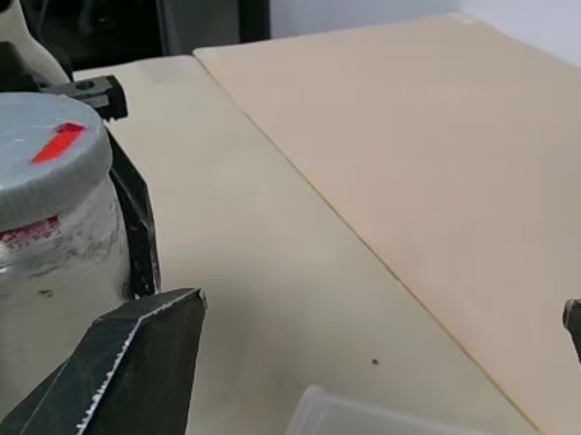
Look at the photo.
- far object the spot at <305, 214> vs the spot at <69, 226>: The spot at <305, 214>.
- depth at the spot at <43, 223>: 12 cm.
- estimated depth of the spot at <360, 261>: 40 cm.
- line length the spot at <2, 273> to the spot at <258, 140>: 43 cm.
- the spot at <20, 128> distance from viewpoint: 13 cm.
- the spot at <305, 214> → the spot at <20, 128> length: 33 cm.
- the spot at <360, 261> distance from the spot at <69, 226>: 29 cm.
